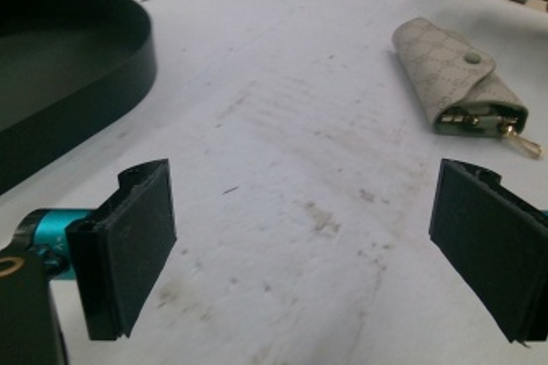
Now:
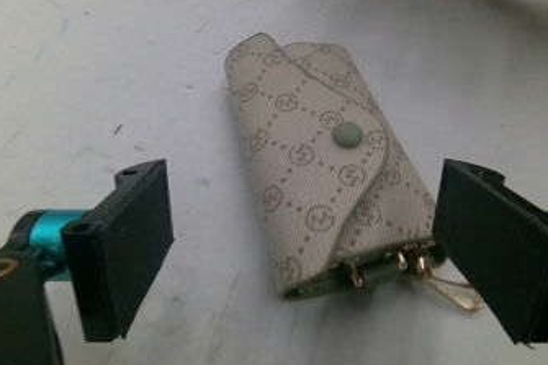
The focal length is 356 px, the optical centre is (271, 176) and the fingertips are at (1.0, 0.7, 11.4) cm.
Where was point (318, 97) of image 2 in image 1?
[455, 44]
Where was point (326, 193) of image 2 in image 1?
[462, 76]
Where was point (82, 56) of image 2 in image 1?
[304, 25]
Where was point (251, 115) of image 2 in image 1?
[416, 50]
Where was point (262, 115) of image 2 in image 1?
[423, 49]
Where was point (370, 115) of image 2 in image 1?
[484, 54]
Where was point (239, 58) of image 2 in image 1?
[406, 29]
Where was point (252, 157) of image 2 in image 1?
[418, 66]
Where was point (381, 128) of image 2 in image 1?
[490, 59]
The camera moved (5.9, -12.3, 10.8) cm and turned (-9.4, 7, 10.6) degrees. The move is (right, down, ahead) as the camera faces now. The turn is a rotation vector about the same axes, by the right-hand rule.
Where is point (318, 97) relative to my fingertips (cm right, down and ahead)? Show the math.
In image 1: (455, 44)
Lens distortion: small
With the camera's turn undone = (455, 44) rotated by (9.4, -7, -10.6) degrees = (383, -48)
Shift in y = -48 − 97 = -145 px
Pixels from centre = -48 − 176 = -224 px
Depth = (focal length × move down − pixels from centre × move ahead) ÷ shift = (356 × (-12.3) − (-224) × 10.8) ÷ (-145) = (-4378.8 − (-2419.2)) ÷ (-145) = -1959.6 ÷ (-145) = 13.5 cm
Right of the camera = (x − centre x) × depth ÷ focal length = (318 − 271) × 13.5 ÷ 356 = 1.8 cm
Down from the camera = (y − centre y) × depth ÷ focal length = (97 − 176) × 13.5 ÷ 356 = -3.0 cm
Offset = (right, down, depth) − fingertips = (1.8, -3.0, 13.5) − (1.0, 0.7, 11.4) = (0.8, -3.7, 2.1) cm
Between the fingers? no
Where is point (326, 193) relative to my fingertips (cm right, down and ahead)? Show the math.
In image 1: (462, 76)
Lens distortion: small
With the camera's turn undone = (462, 76) rotated by (9.4, -7, -10.6) degrees = (393, -14)
Shift in y = -14 − 193 = -207 px
Pixels from centre = -14 − 176 = -190 px
Depth = (focal length × move down − pixels from centre × move ahead) ÷ shift = (356 × (-12.3) − (-190) × 10.8) ÷ (-207) = (-4378.8 − (-2052)) ÷ (-207) = -2326.8 ÷ (-207) = 11.2 cm
Right of the camera = (x − centre x) × depth ÷ focal length = (326 − 271) × 11.2 ÷ 356 = 1.7 cm
Down from the camera = (y − centre y) × depth ÷ focal length = (193 − 176) × 11.2 ÷ 356 = 0.5 cm
Offset = (right, down, depth) − fingertips = (1.7, 0.5, 11.2) − (1.0, 0.7, 11.4) = (0.7, -0.2, -0.2) cm
Between the fingers? yes
